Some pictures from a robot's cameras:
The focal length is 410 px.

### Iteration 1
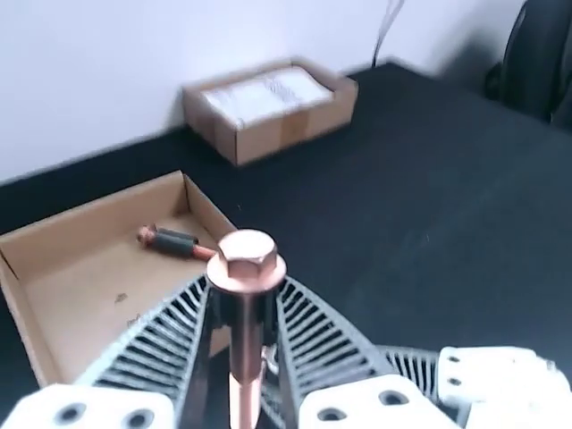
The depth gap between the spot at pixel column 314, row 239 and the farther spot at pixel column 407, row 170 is 0.108 metres.
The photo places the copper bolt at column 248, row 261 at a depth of 0.102 metres.

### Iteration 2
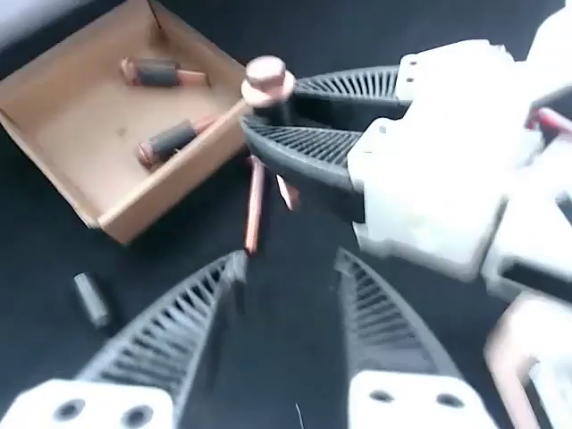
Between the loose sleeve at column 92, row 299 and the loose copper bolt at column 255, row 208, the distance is 0.129 metres.
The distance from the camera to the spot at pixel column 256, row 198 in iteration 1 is 0.429 metres.
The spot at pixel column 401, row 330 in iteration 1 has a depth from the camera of 0.330 metres.
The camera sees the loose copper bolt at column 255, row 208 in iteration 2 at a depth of 0.302 metres.
